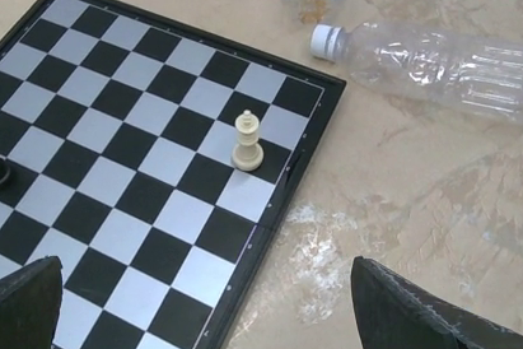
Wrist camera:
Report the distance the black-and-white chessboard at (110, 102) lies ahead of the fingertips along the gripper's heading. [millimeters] 264 mm.
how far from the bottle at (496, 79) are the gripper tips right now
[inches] 13.7 in.
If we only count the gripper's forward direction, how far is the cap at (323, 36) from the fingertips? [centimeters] 32.3 cm.
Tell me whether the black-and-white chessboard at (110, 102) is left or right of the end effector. Left.
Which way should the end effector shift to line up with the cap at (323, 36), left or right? Right.
